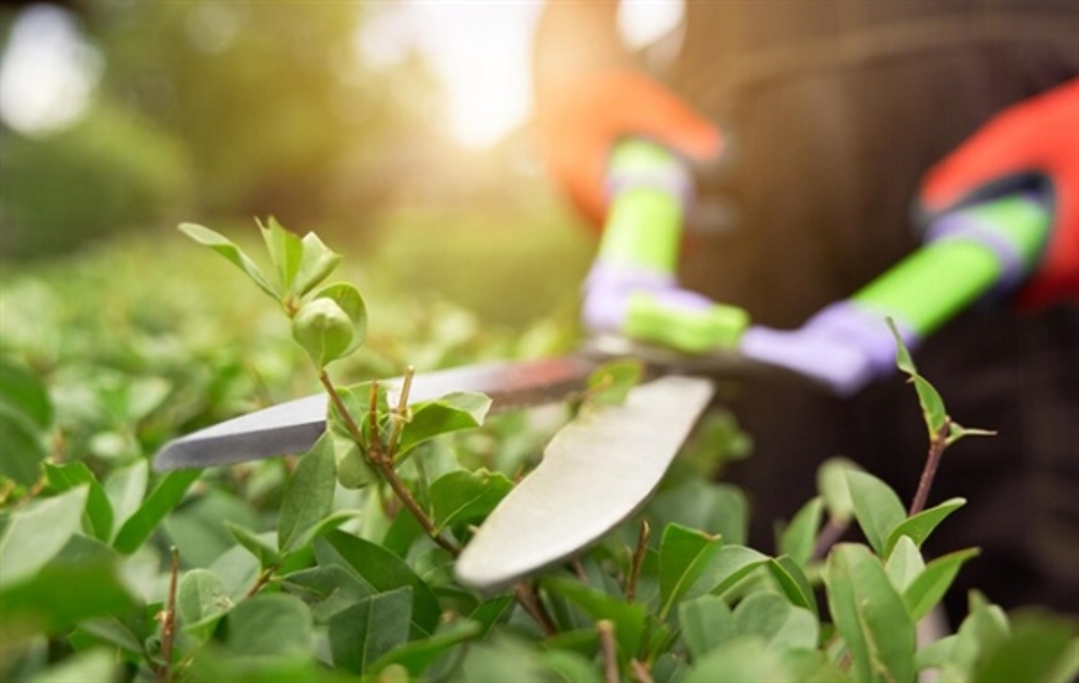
Does a 2 in opening suffice to grasp the red glove @ (605,123) across its width? Answer yes or no. -> No.
For this image, determine the depth of the green leaf @ (308,496). -> It's 21.8 in away.
Of the hedge shears @ (673,363) and the plant stem @ (385,461), which sits deeper in the scene? -> I think the hedge shears.
